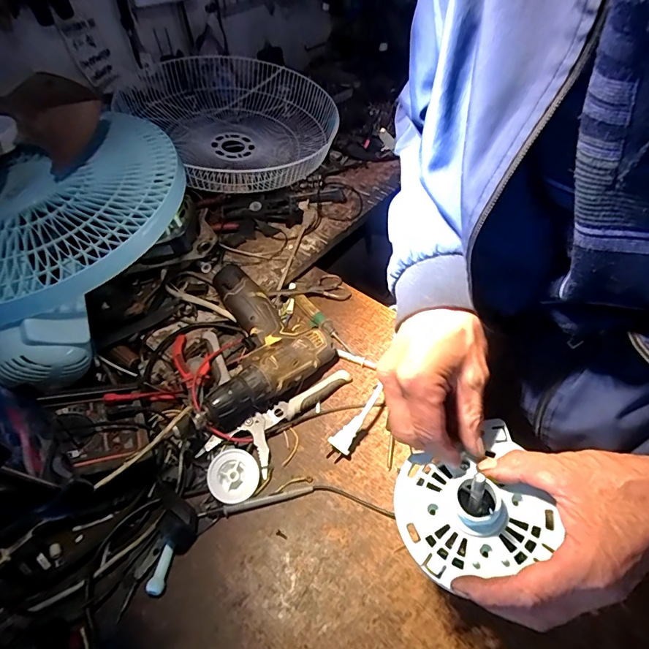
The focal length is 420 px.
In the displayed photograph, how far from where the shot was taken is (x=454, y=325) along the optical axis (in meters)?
0.306

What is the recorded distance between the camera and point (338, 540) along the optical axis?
42.0 centimetres

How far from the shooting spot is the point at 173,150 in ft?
1.970

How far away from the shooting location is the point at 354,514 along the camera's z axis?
0.436 meters

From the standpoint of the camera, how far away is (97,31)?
2.650 feet

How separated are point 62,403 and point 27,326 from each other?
9.6 cm

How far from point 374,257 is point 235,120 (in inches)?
27.17

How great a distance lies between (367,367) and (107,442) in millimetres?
317

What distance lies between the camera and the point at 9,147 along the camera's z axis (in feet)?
1.968

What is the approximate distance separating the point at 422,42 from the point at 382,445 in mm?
391

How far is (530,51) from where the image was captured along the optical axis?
207mm

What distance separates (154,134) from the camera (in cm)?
62.7

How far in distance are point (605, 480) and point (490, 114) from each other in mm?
237

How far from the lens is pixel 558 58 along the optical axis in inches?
7.94

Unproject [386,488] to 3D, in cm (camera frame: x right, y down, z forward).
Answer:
(6.7, 17.6, 45.2)

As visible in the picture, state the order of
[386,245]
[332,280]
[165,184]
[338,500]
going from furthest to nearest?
[386,245] > [332,280] > [165,184] > [338,500]

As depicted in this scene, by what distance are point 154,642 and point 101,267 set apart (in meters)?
0.376

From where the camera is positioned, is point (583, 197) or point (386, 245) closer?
point (583, 197)

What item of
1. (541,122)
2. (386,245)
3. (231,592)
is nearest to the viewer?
(541,122)

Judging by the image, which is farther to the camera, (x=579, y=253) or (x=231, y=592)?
(x=231, y=592)

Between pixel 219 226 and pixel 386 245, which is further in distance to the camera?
pixel 386 245

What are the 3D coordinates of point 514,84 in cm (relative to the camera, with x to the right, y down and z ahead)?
(9.7, -12.2, 21.5)

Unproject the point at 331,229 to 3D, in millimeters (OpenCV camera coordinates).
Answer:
(12, -165, 731)
